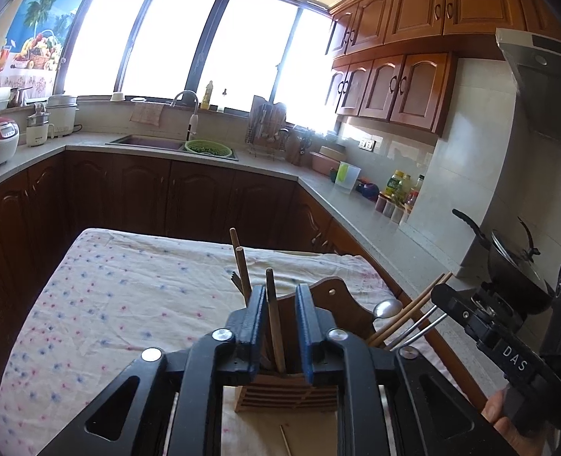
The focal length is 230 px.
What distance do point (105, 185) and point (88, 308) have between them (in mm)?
1088

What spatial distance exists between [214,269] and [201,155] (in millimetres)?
920

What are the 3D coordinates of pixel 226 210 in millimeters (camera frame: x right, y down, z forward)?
(-309, -101, 1316)

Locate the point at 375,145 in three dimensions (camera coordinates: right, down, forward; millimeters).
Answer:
(680, -589, 1510)

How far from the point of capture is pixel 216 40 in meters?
1.38

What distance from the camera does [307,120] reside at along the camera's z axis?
6.152 ft

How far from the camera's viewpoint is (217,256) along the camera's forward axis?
0.50m

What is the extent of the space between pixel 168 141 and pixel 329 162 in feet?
3.74

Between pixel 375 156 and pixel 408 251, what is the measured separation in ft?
3.23

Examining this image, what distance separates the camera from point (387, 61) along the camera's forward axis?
974 mm

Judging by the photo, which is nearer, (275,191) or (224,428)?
(224,428)

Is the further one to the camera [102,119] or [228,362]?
[102,119]

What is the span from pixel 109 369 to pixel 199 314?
0.18 meters

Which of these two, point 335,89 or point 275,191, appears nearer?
point 275,191

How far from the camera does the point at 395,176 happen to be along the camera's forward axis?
3.993 ft

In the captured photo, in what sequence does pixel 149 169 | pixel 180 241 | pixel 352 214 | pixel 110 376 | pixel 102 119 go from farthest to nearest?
pixel 102 119
pixel 149 169
pixel 352 214
pixel 180 241
pixel 110 376

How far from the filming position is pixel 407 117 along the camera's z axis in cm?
88.5

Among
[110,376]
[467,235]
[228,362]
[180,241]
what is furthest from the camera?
[467,235]

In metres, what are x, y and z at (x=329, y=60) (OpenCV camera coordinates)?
(0.394, -1.346, 1.503)

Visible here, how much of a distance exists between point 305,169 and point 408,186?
0.75 m

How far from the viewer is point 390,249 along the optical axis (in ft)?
2.29

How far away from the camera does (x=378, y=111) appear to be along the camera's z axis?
1.08 m

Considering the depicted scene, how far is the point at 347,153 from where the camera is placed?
183.4 cm
